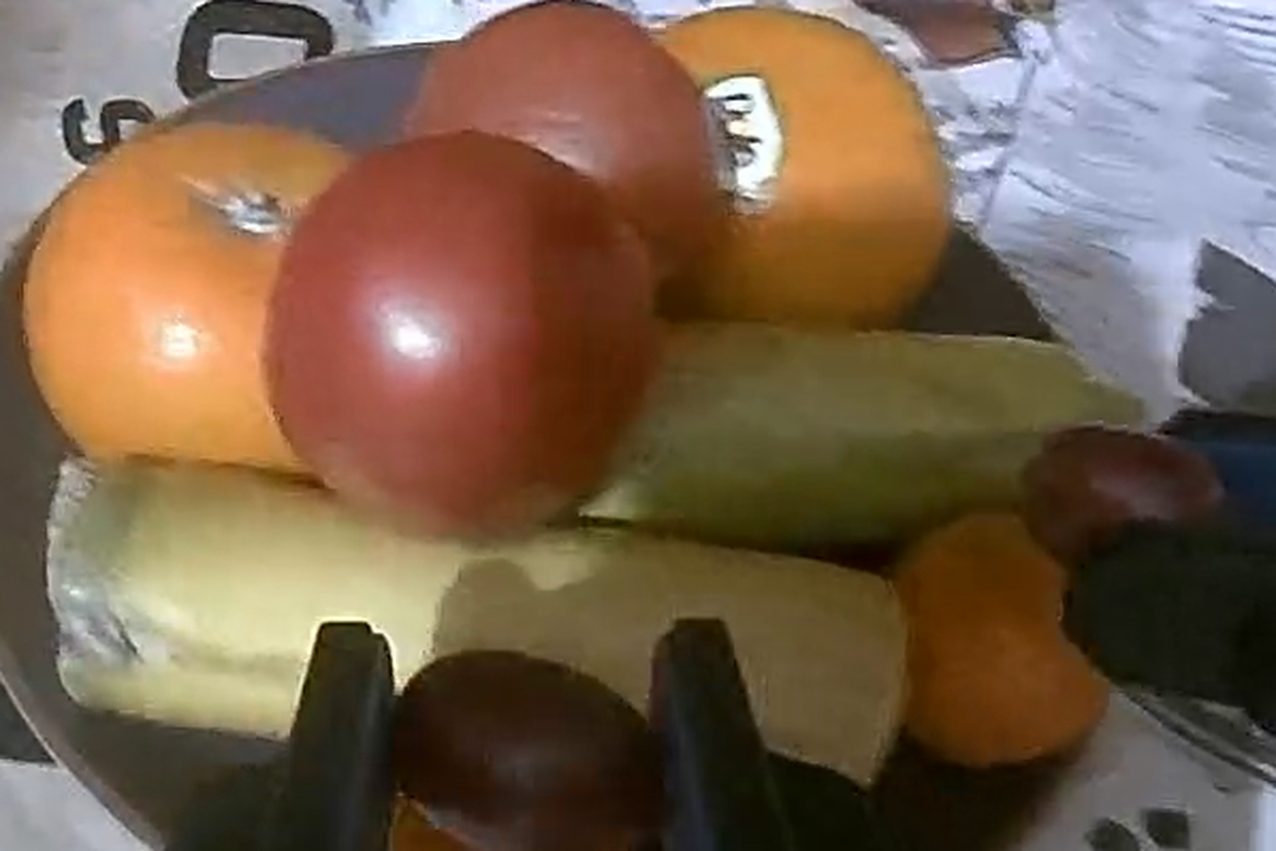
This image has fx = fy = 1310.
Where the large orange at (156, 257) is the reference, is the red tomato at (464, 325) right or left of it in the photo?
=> right
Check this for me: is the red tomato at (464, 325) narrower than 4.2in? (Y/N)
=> Y
